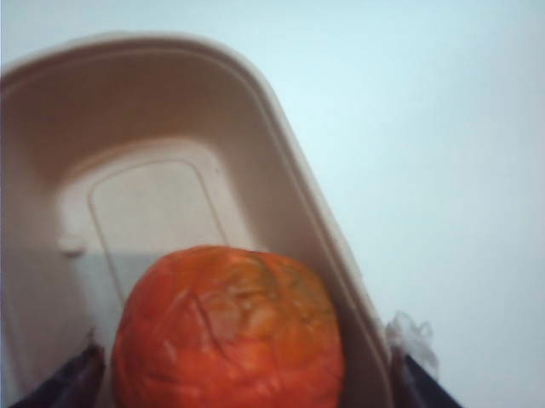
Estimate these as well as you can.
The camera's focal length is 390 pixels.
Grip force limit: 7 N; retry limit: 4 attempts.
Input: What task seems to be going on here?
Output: A gripper seems to be picking up a round item from a container or placing it there.
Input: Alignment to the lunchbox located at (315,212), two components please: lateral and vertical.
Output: 2.2 cm right / 0.7 cm up.
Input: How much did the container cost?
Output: The photo can't tell that.
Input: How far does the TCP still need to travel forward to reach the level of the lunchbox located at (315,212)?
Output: 6.0 cm.
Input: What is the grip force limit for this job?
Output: 7 N
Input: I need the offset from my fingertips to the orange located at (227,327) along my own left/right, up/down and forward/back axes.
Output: 0.3 cm left / 0.7 cm up / 0.3 cm forward.
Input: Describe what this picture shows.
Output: A shiny, round red-orange item is at a beige container with rounded corners on a pale surface, with dark gripper parts at the bottom edge.
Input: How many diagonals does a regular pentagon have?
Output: A regular pentagon has five diagonals.
